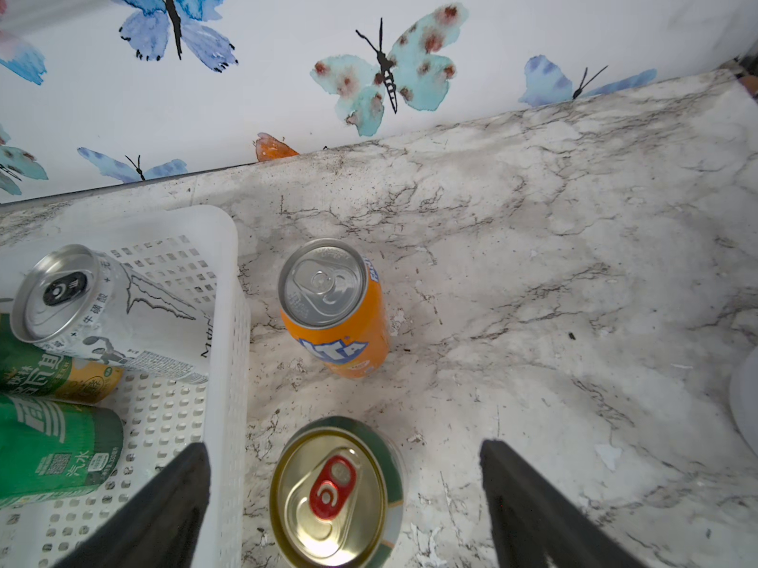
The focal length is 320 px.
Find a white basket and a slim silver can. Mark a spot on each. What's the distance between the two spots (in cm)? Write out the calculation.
White basket: pixel (178, 245), depth: about 25.9 cm
Slim silver can: pixel (90, 310), depth: about 16.8 cm
Offset across the image: about 4.2 cm
Depth offset = 25.9 - 16.8 = 9.1 cm
Straight-line distance = sqrt(offset across the image^2 + depth offset^2) = sqrt(4.2^2 + 9.1^2) = 10.0 cm
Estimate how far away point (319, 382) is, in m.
0.276
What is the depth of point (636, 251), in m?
0.264
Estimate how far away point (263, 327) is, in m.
0.308
